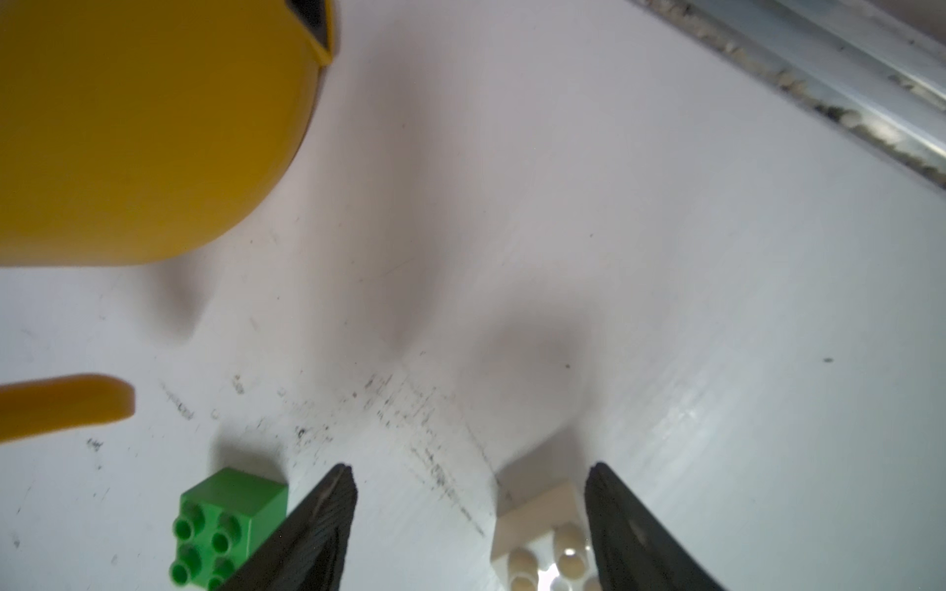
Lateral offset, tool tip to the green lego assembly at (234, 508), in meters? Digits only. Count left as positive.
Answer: +0.088
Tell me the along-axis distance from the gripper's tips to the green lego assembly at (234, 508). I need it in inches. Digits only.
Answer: 0.5
